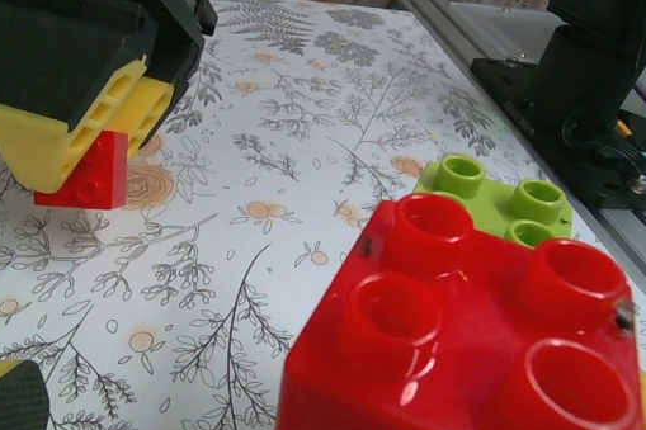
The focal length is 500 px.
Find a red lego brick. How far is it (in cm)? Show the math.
Location: (461, 368)
Edges: (292, 349), (635, 349)
Apparent span = 635 - 292 = 343 px
Actual span ≈ 4.1 cm
Distance = focal length * actual span / apparent span = 500 * 4.1 / 343 = 6.0 cm
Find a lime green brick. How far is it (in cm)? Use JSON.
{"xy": [528, 213], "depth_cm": 9.8}
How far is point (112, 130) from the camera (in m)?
0.21
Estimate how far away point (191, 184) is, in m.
0.27
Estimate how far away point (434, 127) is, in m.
0.35
